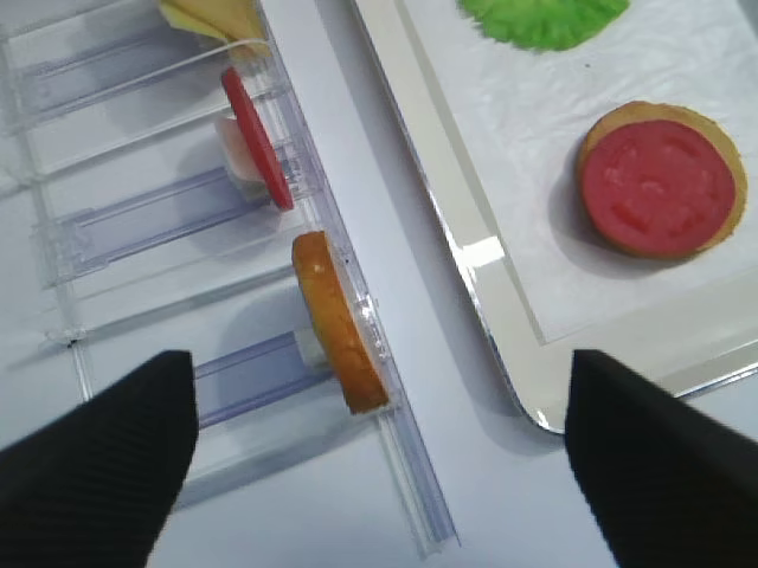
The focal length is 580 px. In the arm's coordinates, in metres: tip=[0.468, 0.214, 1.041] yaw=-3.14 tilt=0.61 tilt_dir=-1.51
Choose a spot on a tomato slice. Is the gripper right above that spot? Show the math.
Tomato slice: pixel (659, 188)
Where the gripper would land: (392, 392)
Offset right in the picture ≈ 0.151 m
Offset up in the picture ≈ 0.112 m
Picture right, in the arm's axes = (cos(yaw), sin(yaw)) = (cos(-3.14), sin(-3.14)) = (-1.000, -0.002)
Picture up, in the arm's axes = (-sin(yaw), cos(yaw)) = (0.002, -1.000)
Move = offset right · picture right + offset up · picture up = 0.151 · (-1.000, -0.002) + 0.112 · (0.002, -1.000) = (-0.151, -0.112) m
Target = tip + move = (0.468, 0.214) + (-0.151, -0.112) = (0.317, 0.102) m
Distance to move = √((-0.151)² + (-0.112)²) = 0.188 m
Lined up (within 0.02 m)? 0.188 ≥ 0.02, so no
